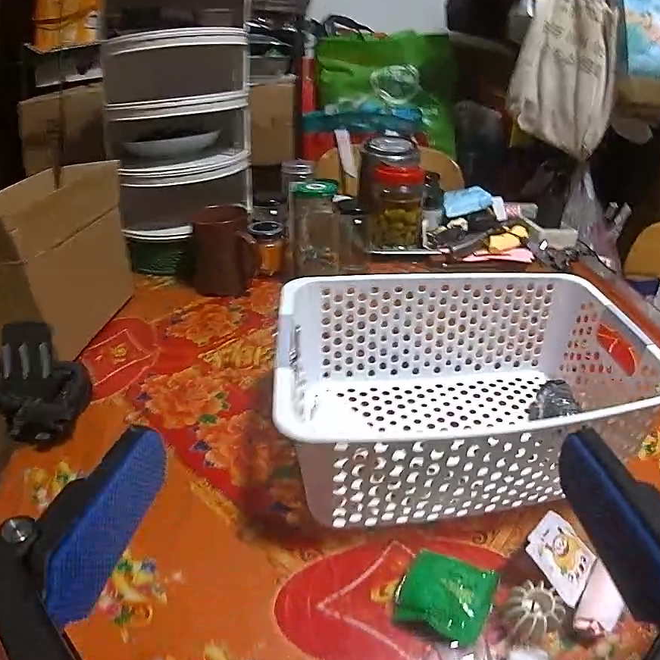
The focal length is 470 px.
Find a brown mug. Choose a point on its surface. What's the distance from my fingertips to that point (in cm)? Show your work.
Where the fingertips would meet: at (361, 416), depth ≈ 13.1 cm
Brown mug: at (218, 263), depth ≈ 62.0 cm
Ahead = object depth − fingertip depth = 62.0 − 13.1 = 48.9 cm
Right of the fingertips ≈ -19.6 cm
Down from the fingertips ≈ -7.8 cm
Total distance = √(ahead² + right² + down²) = √(48.9² + (-19.6)² + (-7.8)²) = 53.3 cm
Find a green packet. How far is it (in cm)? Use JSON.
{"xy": [447, 592], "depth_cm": 26.2}
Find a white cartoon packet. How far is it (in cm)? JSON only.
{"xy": [560, 560], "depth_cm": 26.3}
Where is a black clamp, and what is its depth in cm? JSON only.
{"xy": [33, 382], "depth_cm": 35.8}
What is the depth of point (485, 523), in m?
0.33
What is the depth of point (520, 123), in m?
0.97
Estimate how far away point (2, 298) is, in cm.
39.9
